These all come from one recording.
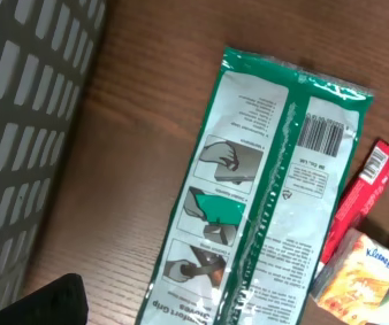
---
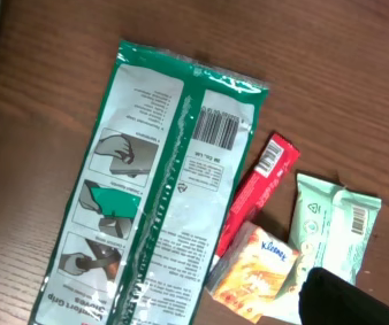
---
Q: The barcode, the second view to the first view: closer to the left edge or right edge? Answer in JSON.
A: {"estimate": "right edge"}
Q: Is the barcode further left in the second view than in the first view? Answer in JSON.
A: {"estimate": "yes"}
